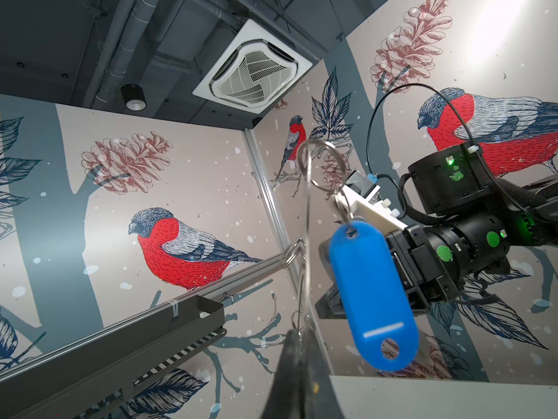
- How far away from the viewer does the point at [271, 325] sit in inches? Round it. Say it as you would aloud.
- thirty-two inches
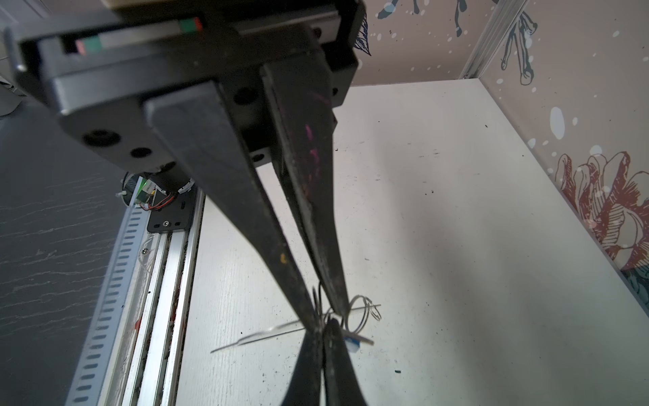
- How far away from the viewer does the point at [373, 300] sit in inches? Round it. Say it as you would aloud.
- fourteen inches
